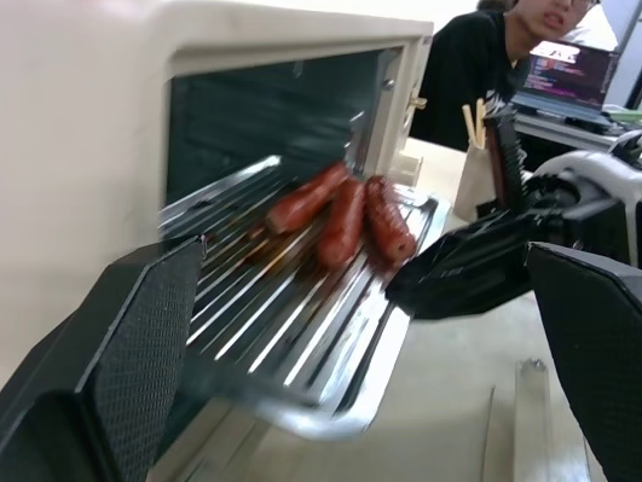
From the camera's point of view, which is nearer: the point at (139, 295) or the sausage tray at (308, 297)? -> the point at (139, 295)
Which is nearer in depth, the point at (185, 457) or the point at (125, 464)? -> the point at (125, 464)
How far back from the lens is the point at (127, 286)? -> 71 mm
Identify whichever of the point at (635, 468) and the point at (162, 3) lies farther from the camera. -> the point at (162, 3)
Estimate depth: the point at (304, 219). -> 303 mm
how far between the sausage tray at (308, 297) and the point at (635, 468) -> 180 mm
